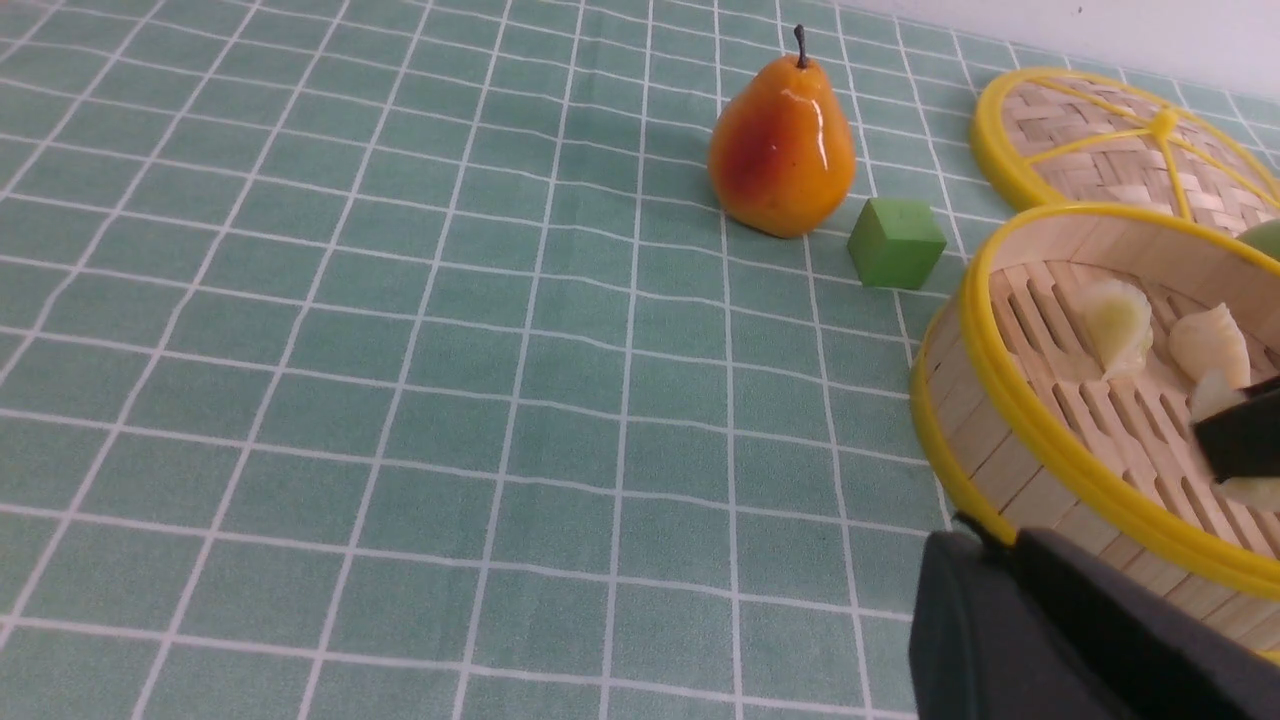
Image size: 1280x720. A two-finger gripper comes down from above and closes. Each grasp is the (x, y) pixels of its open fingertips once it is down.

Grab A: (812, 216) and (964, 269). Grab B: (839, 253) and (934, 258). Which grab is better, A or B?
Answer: B

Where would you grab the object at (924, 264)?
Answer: [[823, 261], [952, 258]]

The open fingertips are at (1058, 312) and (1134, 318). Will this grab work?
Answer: Yes

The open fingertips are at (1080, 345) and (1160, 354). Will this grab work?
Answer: Yes

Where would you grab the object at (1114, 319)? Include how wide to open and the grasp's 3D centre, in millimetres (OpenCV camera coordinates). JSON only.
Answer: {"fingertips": [[1058, 273], [1160, 384]], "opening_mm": 78, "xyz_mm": [226, -22, 445]}

